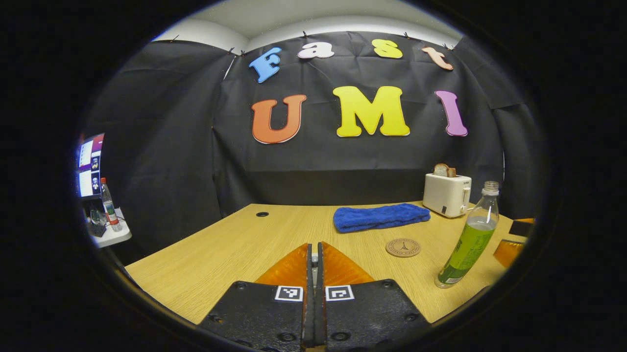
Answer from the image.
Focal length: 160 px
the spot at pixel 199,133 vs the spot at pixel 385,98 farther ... The spot at pixel 199,133
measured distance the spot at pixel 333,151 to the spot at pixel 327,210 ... 11.4 inches
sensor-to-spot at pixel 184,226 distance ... 23.4 inches
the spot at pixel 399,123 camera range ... 22.9 inches
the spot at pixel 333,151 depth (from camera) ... 26.3 inches
